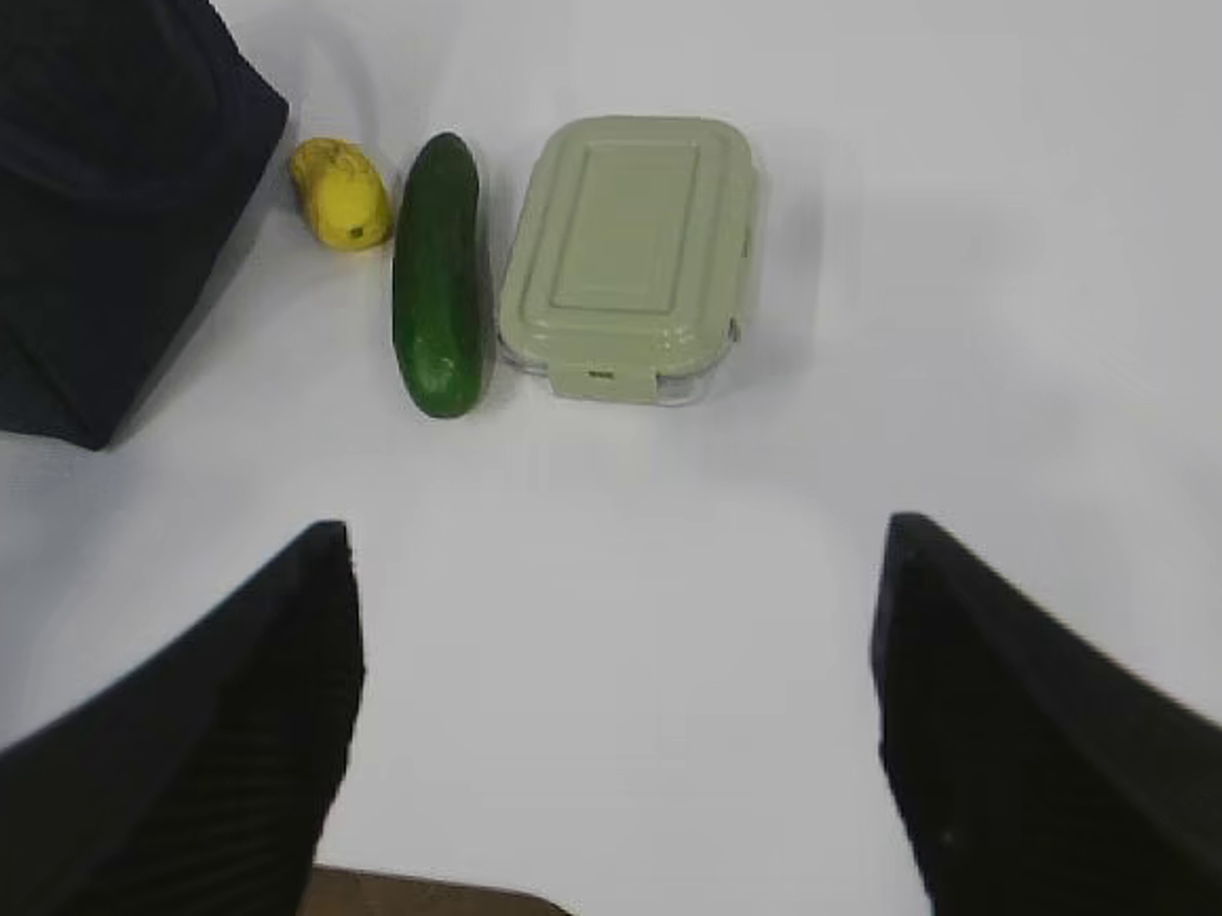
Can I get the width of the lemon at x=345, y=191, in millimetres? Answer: 44 millimetres
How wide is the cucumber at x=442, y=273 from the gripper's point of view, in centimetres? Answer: 4 centimetres
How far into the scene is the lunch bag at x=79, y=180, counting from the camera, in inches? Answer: 17 inches
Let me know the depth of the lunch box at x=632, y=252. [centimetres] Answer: 44 centimetres
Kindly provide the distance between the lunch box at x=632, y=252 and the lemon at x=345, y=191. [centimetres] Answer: 16 centimetres
